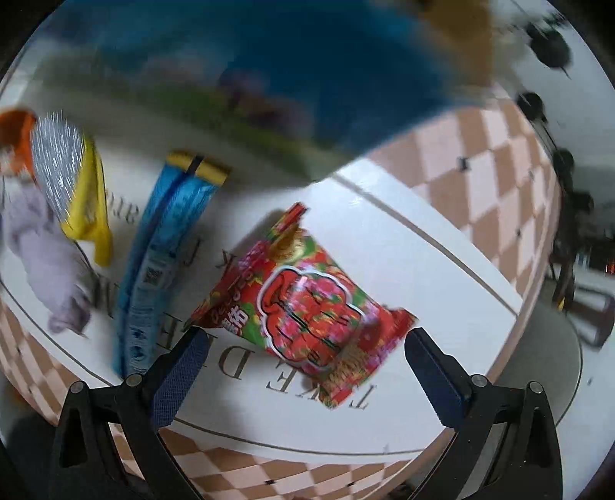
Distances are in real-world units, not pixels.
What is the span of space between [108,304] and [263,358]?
0.127m

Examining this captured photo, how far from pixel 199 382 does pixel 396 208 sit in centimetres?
20.0

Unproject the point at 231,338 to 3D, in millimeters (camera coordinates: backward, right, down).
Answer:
(-153, -52, 54)

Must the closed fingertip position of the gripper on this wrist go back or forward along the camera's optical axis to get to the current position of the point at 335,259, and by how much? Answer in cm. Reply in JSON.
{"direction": "forward", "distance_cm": 2.9}

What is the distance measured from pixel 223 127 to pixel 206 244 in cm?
7.2

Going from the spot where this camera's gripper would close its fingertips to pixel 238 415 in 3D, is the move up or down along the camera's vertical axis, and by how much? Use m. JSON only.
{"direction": "down", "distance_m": 0.096}

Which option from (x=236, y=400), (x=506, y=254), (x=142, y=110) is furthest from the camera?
(x=506, y=254)

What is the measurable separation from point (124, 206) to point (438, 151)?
24.5 cm

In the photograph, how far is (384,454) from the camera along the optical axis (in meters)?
0.213

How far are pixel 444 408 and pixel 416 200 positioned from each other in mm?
145

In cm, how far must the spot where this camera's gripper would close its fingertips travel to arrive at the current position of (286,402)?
9.3

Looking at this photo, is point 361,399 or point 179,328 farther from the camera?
point 361,399

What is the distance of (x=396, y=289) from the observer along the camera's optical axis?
0.564 feet

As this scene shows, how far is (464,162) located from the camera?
0.168 m

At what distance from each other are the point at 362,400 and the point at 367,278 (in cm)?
11.6

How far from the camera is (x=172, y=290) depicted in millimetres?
138

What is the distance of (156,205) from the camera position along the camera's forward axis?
11.7cm

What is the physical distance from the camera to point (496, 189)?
180 millimetres

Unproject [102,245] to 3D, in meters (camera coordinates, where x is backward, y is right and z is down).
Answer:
(-0.119, -0.140, -0.011)

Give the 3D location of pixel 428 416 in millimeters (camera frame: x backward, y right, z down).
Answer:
(-212, 147, 186)

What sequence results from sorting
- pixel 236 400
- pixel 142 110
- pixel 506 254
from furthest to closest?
pixel 506 254 > pixel 236 400 > pixel 142 110

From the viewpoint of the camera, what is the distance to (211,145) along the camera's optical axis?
0.128 m

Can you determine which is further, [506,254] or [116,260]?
[506,254]

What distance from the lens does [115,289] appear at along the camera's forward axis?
0.130 m

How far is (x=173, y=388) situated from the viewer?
7.2 centimetres

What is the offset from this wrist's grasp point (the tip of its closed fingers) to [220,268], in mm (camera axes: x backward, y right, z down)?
(-15, -55, -32)

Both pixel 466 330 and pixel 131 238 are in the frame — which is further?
pixel 466 330
